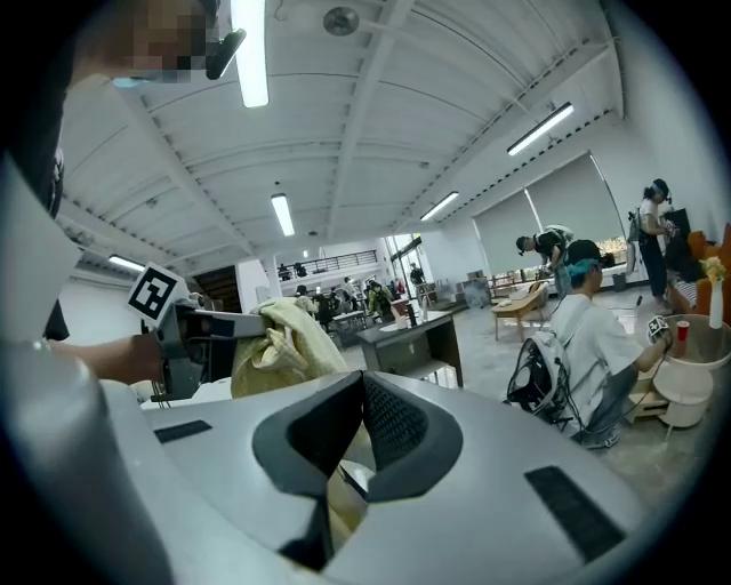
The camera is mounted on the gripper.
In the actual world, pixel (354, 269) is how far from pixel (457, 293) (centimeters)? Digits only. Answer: 288.4
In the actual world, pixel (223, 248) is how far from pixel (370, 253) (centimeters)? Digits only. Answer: 374.8
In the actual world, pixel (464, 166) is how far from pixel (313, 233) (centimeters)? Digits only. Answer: 294.2
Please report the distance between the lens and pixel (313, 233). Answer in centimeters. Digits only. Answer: 327.8
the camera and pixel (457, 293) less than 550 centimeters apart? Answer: yes
